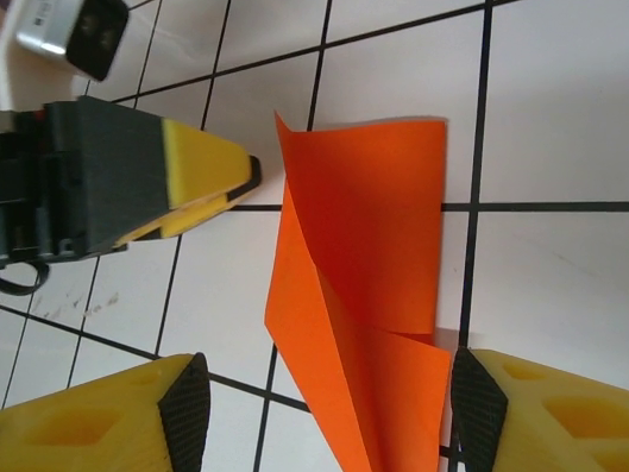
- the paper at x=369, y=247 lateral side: Right.
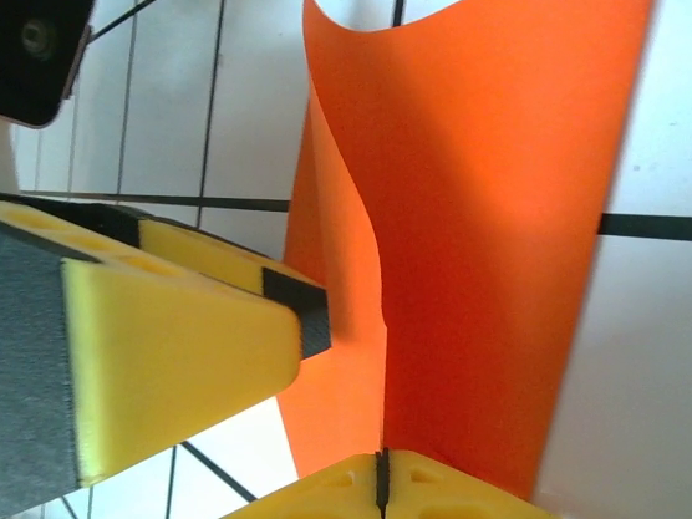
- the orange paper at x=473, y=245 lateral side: Right.
